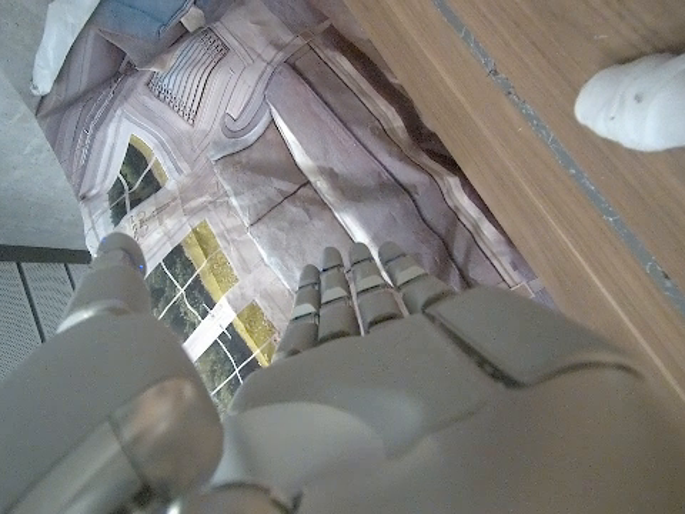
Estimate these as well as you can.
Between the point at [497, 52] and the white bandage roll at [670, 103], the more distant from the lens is the point at [497, 52].
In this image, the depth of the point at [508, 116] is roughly 33 cm.
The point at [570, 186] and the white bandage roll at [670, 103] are 17 cm apart.
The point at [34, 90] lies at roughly 83 cm from the camera.
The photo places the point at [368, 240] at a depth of 58 cm.
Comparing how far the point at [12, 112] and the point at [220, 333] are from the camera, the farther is the point at [12, 112].
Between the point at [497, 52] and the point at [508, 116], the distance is 6 cm.
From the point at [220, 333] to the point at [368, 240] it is 33 cm.
